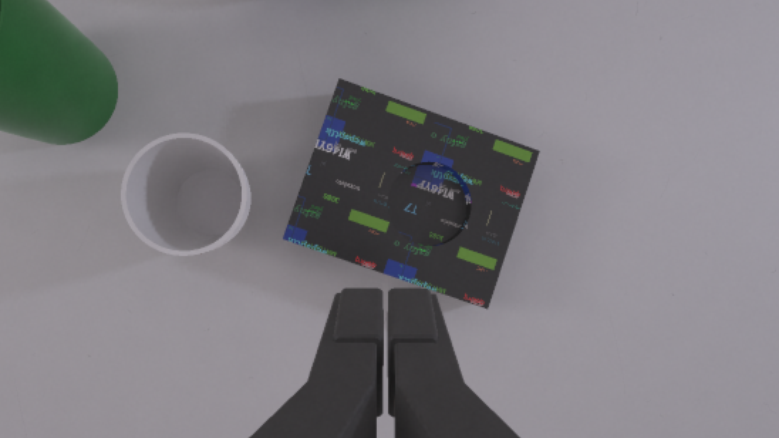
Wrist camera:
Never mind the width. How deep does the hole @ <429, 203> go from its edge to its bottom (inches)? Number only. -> 0.4
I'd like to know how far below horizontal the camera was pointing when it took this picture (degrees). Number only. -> 83
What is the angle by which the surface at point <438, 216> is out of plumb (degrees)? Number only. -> 90
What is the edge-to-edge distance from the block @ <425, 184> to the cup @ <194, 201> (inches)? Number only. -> 0.7
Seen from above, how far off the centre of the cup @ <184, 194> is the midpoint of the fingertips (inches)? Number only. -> 3.4
